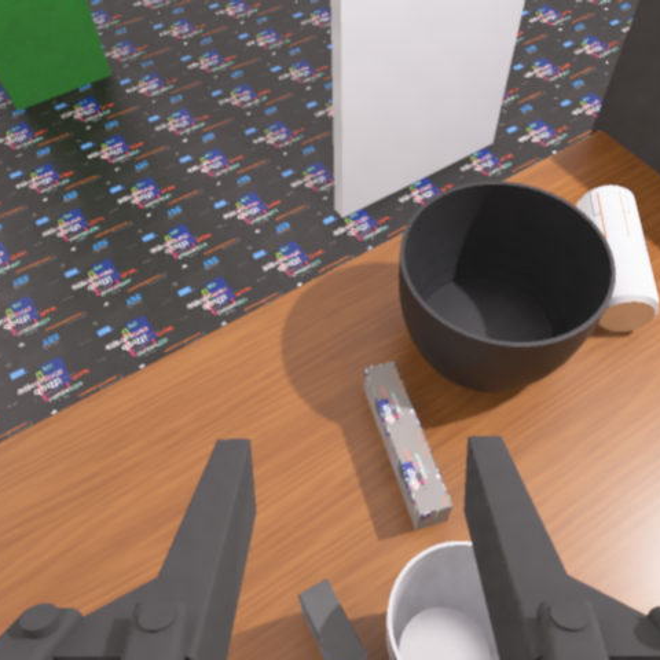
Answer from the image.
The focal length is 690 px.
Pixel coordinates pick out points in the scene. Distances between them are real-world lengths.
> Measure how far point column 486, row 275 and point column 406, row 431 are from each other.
approximately 19.2 cm
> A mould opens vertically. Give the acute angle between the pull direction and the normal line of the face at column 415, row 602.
approximately 79°
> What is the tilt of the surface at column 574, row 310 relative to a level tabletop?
approximately 74°
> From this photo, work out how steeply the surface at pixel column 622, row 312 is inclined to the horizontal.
approximately 90°
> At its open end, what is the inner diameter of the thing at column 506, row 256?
approximately 15.6 cm
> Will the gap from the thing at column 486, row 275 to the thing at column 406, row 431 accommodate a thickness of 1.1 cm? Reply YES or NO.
YES
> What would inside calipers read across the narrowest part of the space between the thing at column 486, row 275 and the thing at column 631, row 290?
approximately 1.9 cm
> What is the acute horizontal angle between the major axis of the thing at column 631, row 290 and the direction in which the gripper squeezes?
approximately 86°
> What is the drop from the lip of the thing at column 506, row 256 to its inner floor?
approximately 10.1 cm
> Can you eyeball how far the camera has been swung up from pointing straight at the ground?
approximately 34°
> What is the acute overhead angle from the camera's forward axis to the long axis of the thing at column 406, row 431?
approximately 15°
